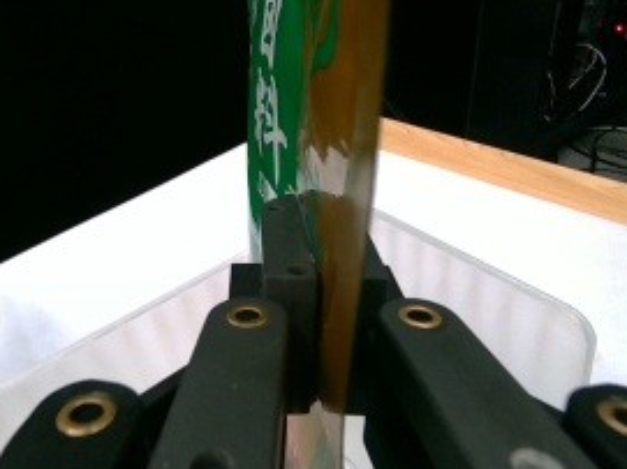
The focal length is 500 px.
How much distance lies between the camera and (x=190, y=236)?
1.333 ft

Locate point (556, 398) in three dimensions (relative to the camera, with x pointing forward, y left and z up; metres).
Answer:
(0.191, -0.086, -0.059)

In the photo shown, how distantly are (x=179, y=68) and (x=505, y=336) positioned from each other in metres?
1.03

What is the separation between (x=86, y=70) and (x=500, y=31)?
103.3 centimetres

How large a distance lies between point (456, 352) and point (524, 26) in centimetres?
150.3

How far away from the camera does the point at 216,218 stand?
42.6cm

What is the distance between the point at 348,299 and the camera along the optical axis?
0.07 metres

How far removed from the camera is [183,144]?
3.765ft

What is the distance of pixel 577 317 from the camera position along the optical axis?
179 millimetres

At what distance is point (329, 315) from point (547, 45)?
1567 mm

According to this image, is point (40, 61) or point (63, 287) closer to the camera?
point (63, 287)

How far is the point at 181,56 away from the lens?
106.7 centimetres

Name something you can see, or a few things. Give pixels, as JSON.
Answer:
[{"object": "film", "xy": [315, 116]}]

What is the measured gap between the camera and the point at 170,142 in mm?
1121

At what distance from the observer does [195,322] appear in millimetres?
221

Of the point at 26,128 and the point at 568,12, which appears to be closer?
the point at 26,128

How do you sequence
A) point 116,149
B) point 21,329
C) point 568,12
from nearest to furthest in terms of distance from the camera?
1. point 21,329
2. point 116,149
3. point 568,12

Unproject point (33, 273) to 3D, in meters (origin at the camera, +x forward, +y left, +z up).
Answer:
(0.383, 0.225, -0.032)
